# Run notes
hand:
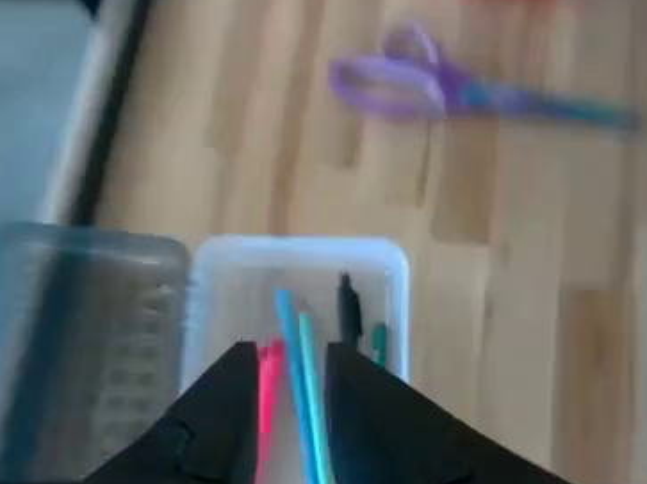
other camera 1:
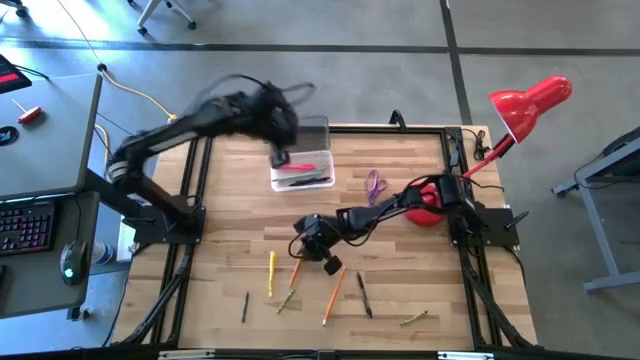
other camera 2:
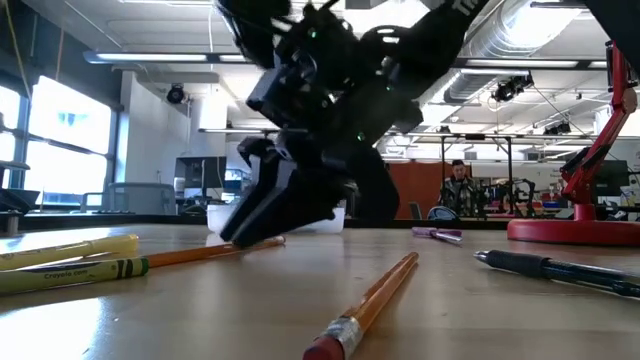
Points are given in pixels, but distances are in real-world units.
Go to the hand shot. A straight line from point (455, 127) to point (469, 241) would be 86 millimeters long.
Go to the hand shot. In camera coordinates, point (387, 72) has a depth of 438 millimeters.
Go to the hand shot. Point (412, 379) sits 366 millimeters from the camera.
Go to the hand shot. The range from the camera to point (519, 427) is 353 millimeters.
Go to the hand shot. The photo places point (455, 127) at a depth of 427 millimeters.
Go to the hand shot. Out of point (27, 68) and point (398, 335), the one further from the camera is point (27, 68).
